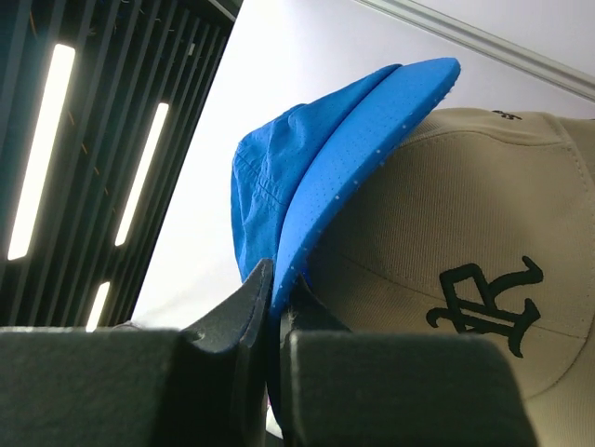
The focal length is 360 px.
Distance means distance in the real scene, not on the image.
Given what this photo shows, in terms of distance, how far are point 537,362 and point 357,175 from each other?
5.01 inches

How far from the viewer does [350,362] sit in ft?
0.11

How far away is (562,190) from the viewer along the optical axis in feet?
0.54

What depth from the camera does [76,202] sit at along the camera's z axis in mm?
2365

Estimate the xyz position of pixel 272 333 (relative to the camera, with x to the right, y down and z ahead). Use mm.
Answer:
(-6, 31, 100)

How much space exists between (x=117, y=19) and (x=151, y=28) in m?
0.22

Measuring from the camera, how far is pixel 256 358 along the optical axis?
7.5 cm

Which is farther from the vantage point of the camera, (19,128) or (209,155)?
(19,128)

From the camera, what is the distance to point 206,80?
3.09 metres

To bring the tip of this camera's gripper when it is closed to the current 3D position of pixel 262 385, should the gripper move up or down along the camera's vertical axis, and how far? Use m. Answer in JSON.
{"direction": "down", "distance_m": 0.022}

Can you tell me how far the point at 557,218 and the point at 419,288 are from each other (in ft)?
0.22

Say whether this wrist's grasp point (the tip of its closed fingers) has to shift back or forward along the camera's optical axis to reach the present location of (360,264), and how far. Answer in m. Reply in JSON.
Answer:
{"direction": "forward", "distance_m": 0.031}

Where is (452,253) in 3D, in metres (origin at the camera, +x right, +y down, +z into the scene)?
(0.071, 0.015, 0.163)

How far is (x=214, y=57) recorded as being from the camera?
3022mm

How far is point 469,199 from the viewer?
16.5 cm

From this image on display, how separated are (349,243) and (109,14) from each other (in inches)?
90.69

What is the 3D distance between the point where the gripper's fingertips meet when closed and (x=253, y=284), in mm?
36

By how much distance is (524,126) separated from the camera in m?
0.19

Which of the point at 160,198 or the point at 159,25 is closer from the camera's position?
the point at 159,25

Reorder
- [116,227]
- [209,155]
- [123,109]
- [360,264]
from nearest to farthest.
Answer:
[360,264] → [209,155] → [123,109] → [116,227]

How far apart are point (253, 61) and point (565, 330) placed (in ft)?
2.70

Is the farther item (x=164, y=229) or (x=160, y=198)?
(x=160, y=198)

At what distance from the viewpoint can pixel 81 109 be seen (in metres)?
2.04

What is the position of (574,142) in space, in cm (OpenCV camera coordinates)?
(13.8, -3.8, 17.6)

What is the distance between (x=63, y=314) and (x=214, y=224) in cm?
249.9

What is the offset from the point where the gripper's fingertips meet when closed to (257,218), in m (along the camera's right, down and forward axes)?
(-0.011, -0.021, 0.026)

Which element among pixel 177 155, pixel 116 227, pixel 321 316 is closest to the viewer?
pixel 321 316
